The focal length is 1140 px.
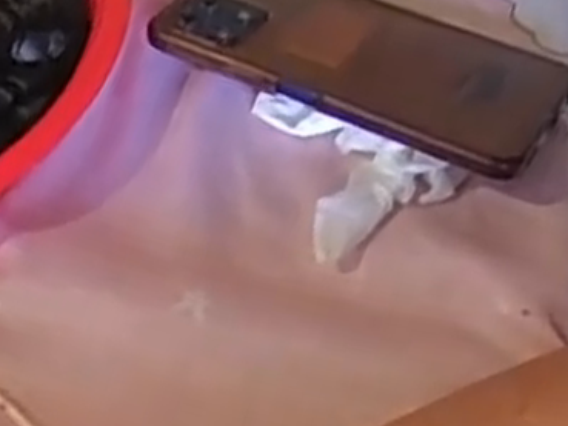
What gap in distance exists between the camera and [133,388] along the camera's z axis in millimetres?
381

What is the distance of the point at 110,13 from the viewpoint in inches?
18.92

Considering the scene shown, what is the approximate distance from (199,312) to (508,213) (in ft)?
0.415

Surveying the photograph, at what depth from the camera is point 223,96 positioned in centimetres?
46.5

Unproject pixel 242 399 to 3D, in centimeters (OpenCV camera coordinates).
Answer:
(-1.4, 6.2, 38.0)

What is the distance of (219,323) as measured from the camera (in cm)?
39.3

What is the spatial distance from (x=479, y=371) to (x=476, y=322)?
20 millimetres

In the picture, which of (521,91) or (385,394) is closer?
(385,394)

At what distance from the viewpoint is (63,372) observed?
0.386 metres

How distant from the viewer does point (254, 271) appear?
0.411 meters

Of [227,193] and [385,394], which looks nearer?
[385,394]

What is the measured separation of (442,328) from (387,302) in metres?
0.022

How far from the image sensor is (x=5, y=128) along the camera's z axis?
1.402ft

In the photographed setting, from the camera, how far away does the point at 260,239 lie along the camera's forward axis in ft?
1.387

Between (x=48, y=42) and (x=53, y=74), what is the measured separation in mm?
13

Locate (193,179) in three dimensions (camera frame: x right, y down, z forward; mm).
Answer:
(-35, -13, 443)

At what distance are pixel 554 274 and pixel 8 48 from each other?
0.223 metres

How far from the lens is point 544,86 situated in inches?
17.88

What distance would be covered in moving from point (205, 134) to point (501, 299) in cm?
13.5

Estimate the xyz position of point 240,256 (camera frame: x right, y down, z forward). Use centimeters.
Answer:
(-1.6, 1.6, 41.6)
